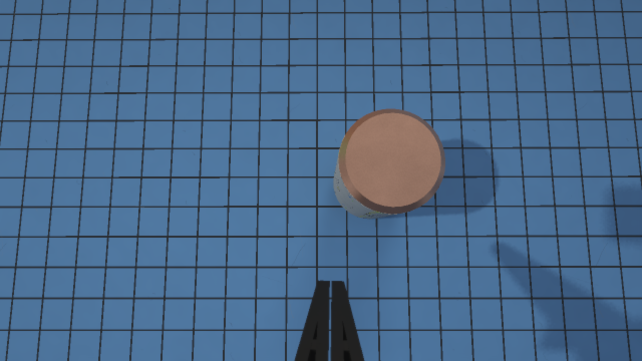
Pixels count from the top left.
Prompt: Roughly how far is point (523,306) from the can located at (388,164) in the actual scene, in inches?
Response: 8.4 inches

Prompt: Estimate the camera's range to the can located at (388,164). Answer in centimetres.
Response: 22.5 centimetres

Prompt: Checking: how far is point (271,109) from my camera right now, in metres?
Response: 0.357 metres

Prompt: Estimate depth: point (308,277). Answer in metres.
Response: 0.336 metres

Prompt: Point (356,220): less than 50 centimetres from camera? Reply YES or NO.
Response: YES

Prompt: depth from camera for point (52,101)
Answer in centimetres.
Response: 35.9 centimetres

